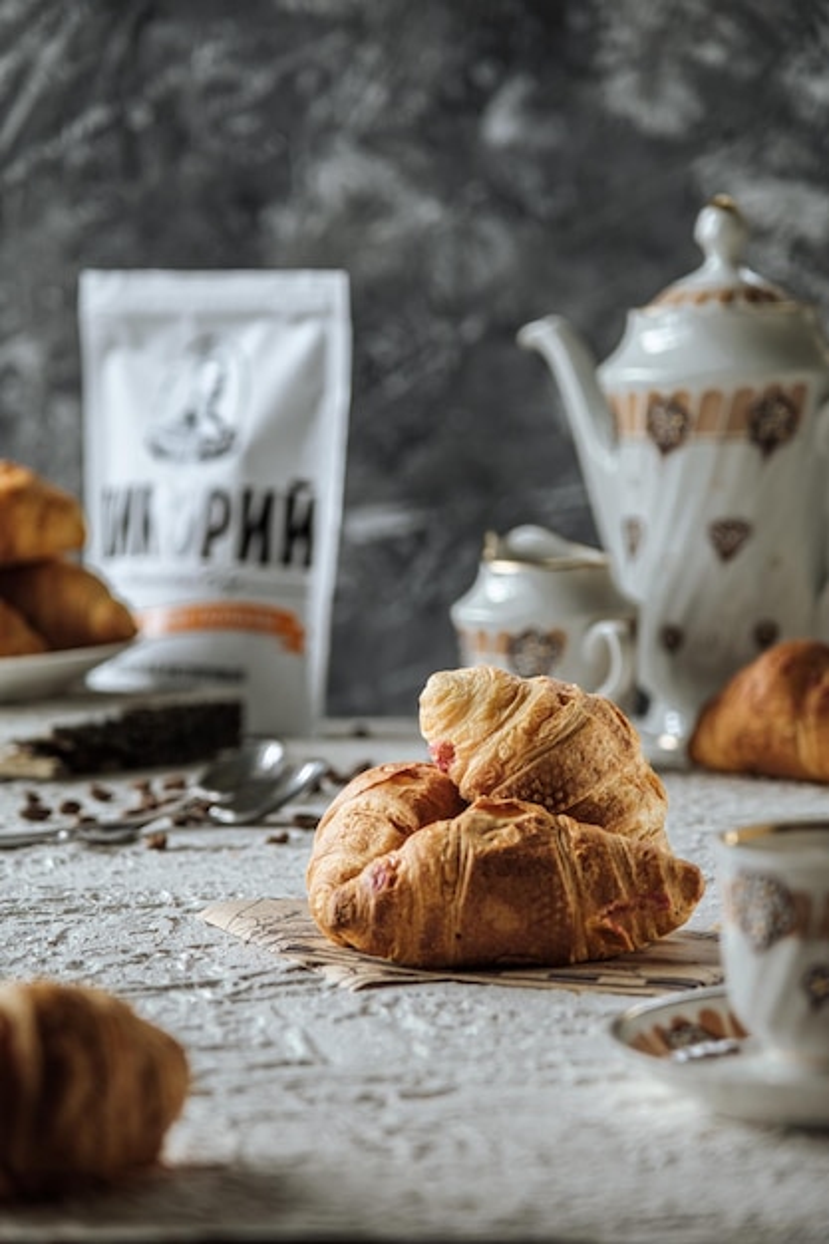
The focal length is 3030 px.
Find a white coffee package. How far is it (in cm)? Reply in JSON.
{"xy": [221, 475], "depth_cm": 149.2}
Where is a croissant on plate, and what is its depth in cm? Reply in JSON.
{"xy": [486, 879], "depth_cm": 95.7}
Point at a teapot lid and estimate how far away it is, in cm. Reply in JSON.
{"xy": [720, 265], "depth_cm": 136.9}
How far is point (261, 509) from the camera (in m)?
1.482
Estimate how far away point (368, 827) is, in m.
0.983
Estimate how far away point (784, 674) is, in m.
1.285
